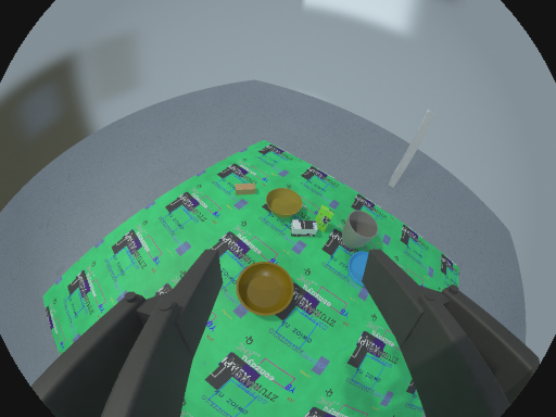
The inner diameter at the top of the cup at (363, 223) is 8.1 cm.
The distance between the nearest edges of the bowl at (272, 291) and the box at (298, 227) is 10.3 cm.
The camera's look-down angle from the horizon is 49°.
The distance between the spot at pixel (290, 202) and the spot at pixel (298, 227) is 11.2 cm.
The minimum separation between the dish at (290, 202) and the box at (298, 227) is 1.8 cm.
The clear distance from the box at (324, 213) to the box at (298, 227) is 1.1 cm.
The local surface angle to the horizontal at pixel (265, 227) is 0°.
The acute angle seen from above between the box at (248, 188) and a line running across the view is 12°.
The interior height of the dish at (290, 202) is 2.7 cm.
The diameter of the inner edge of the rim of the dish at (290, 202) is 9.7 cm.
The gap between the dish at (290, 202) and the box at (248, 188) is 4.5 cm.
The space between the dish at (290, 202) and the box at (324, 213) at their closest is 4.6 cm.
